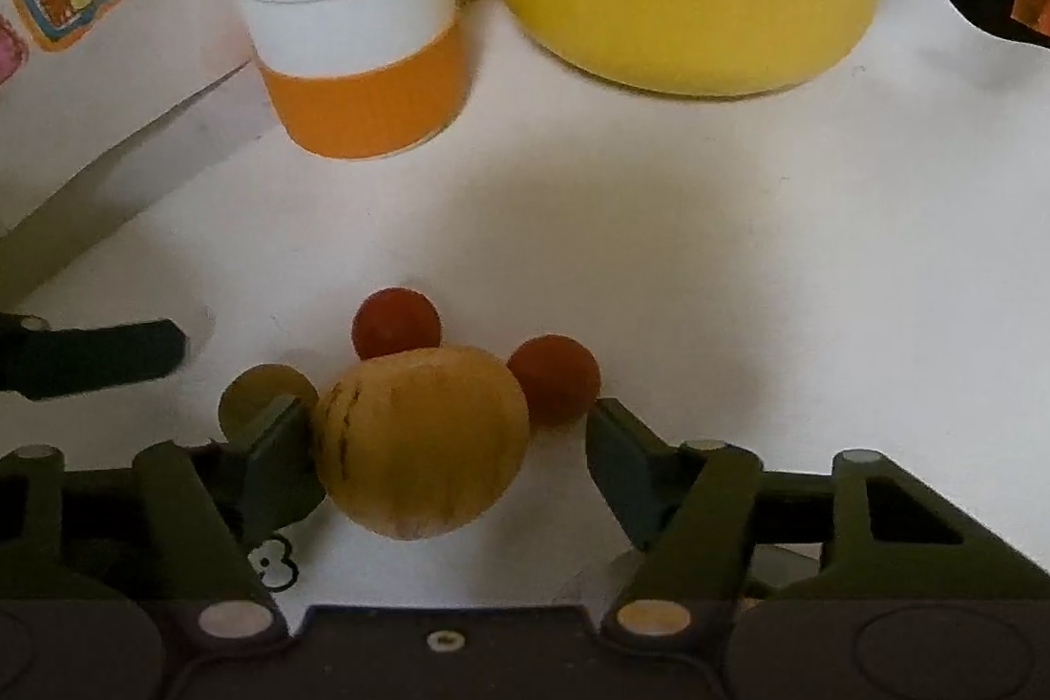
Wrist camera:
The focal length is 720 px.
Guess how far the yellow bowl at pixel x=663, y=4 is from the lens. [inches] No need to be exact.
Answer: 9
Camera-to-striped tan fruit at pixel x=419, y=443 range in inches? No need to be exact.
Answer: 5
Is the striped tan fruit at pixel x=419, y=443's width under 3 inches?
Answer: Yep
